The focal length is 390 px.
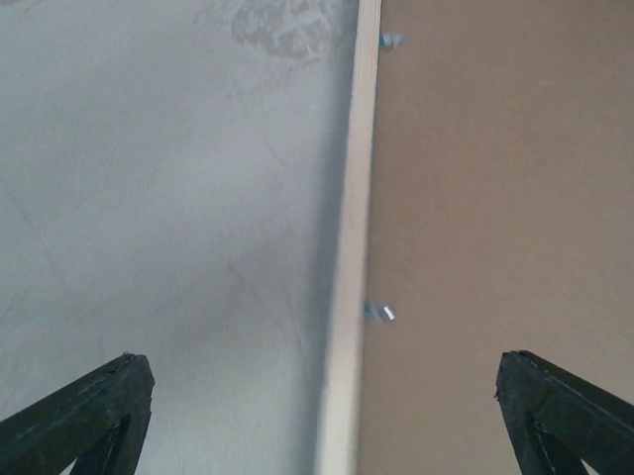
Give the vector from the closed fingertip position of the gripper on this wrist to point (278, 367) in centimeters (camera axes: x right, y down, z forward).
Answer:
(-2.2, 3.5, 11.0)

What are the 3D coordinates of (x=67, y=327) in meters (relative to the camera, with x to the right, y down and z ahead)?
(-0.140, 0.049, 0.214)

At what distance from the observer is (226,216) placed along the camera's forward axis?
0.759ft

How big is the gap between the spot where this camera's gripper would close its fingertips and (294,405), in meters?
0.118

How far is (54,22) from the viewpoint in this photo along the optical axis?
0.909ft

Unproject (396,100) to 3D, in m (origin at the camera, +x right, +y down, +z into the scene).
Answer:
(0.051, -0.090, 0.252)

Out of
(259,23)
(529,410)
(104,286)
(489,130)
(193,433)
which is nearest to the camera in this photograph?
(529,410)

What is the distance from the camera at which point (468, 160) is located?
0.768 ft

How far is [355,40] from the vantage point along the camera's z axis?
0.880 feet

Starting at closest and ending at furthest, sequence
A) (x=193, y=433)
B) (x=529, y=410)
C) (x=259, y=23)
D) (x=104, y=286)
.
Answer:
(x=529, y=410), (x=193, y=433), (x=104, y=286), (x=259, y=23)

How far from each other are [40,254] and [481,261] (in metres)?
0.258

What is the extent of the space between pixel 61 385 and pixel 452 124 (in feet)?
0.888

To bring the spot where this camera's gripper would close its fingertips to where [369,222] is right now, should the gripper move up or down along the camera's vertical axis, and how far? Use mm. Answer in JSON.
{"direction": "up", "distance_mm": 44}

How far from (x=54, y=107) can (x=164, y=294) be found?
15.4cm

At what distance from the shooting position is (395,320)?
21.1cm

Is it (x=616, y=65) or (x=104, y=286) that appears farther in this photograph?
(x=616, y=65)

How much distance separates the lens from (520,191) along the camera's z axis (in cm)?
23.0

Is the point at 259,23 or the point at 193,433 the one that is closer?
the point at 193,433

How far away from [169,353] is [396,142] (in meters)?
0.182

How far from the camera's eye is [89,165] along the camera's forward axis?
0.798ft

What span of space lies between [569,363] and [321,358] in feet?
0.422

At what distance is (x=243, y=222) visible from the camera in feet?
0.755

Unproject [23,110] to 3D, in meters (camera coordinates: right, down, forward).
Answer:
(-0.197, -0.086, 0.256)

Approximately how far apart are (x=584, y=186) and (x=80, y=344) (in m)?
0.307

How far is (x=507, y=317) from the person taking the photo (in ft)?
0.685

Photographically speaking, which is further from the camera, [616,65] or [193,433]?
[616,65]

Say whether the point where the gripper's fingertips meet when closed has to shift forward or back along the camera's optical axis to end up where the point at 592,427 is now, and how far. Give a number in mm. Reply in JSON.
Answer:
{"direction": "back", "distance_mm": 33}
